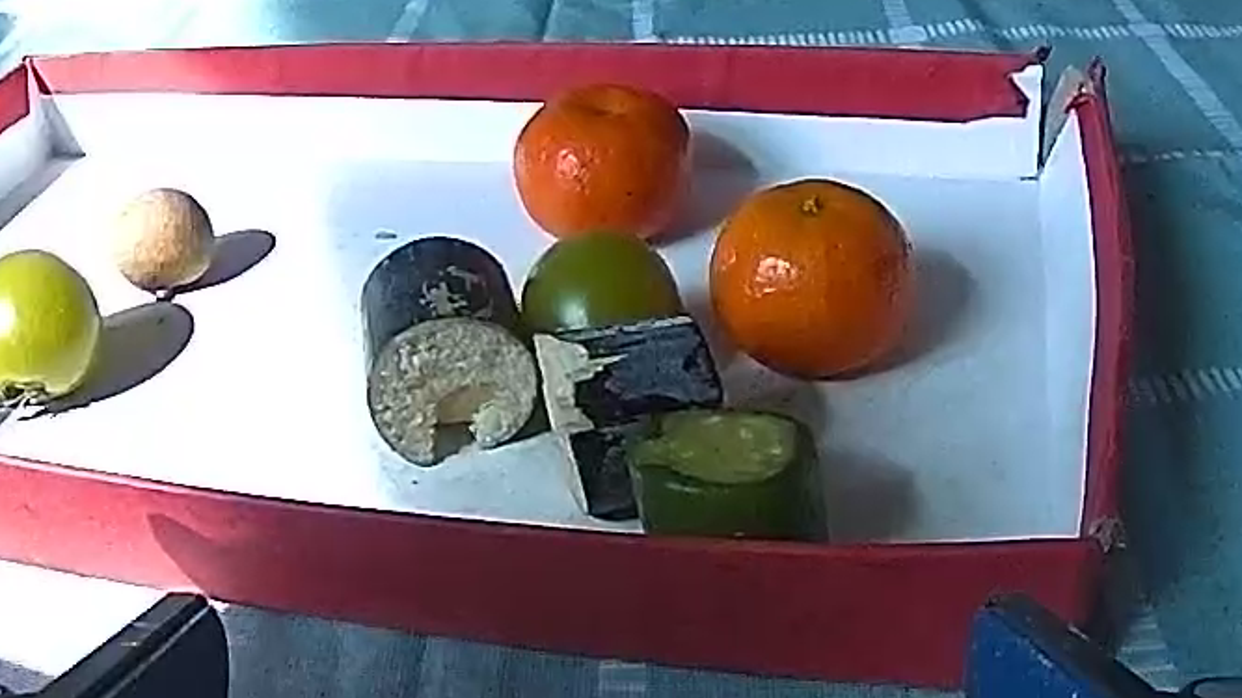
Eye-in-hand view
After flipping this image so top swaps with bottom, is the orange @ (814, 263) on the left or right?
Right
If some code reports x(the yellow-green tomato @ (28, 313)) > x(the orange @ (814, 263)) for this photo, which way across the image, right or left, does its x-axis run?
Left
